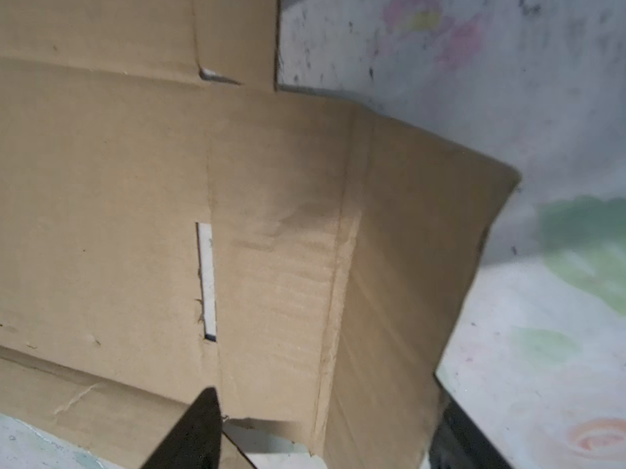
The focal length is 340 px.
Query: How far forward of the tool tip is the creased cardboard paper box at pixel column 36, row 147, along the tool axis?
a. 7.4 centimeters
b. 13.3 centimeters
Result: a
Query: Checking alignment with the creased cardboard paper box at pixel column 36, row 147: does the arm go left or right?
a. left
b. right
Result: a
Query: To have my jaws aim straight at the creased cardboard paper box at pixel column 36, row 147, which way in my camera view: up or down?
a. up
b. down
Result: a
